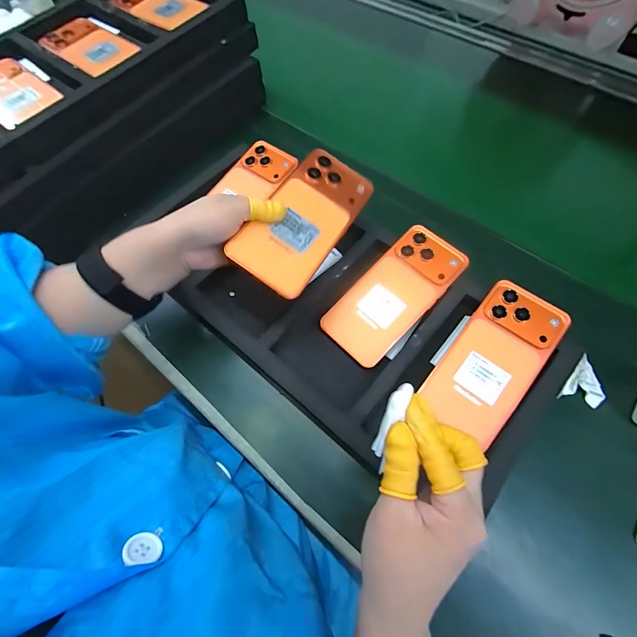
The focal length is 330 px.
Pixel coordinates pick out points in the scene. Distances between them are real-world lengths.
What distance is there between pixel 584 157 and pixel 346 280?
0.634 meters

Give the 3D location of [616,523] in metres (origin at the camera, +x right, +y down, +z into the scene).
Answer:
(0.262, 0.180, 0.289)

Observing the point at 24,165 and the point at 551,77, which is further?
the point at 551,77

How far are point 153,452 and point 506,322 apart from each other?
330mm

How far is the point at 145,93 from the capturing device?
0.415 m

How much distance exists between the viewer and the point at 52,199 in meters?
0.398

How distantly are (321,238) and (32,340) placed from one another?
9.64 inches

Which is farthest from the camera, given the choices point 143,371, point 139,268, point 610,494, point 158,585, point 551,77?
point 143,371

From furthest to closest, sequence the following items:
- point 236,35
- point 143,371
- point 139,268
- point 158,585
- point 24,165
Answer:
point 143,371, point 236,35, point 24,165, point 139,268, point 158,585

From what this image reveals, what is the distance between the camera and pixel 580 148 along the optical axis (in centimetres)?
65.1

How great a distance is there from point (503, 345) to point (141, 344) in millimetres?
385

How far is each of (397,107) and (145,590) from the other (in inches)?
34.85

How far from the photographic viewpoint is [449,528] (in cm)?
16.7

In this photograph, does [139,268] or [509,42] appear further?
[509,42]

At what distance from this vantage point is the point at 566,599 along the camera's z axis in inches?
10.65

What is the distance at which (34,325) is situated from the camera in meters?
0.247

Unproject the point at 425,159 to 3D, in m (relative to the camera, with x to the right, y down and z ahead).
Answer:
(0.260, -0.386, 0.796)

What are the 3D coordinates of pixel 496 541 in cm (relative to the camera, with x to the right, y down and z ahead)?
(16.7, 20.9, 30.8)

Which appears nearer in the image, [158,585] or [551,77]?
[158,585]

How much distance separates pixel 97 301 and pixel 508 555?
0.430m

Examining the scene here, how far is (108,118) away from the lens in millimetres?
399

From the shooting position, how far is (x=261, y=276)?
286mm

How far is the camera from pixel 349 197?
1.091ft
